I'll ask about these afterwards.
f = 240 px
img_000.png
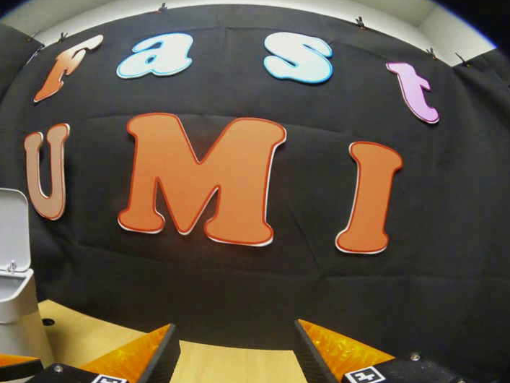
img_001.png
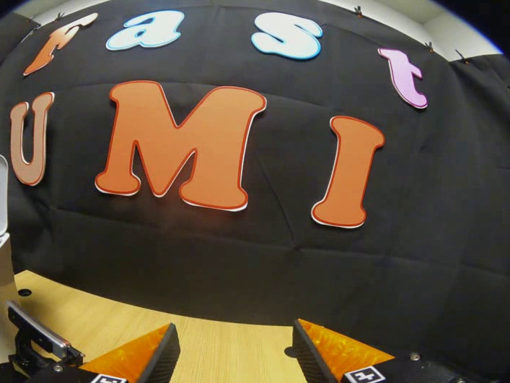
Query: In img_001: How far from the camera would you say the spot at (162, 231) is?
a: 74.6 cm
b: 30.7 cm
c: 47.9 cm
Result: c
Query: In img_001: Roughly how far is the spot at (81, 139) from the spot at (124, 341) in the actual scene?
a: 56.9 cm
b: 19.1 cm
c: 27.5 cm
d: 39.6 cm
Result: a
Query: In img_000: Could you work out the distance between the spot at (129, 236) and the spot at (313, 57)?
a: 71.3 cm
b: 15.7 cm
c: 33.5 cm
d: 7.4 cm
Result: a
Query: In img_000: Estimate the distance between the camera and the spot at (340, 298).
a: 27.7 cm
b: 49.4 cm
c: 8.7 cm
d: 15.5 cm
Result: b
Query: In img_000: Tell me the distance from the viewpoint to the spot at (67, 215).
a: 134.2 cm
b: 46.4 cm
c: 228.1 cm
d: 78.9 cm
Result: b
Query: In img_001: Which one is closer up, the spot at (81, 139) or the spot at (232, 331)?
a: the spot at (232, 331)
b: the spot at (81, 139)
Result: b
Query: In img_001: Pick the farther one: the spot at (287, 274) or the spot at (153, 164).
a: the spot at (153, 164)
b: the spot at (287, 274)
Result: b
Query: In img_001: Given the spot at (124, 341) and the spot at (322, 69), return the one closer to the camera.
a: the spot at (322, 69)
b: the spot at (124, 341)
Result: b
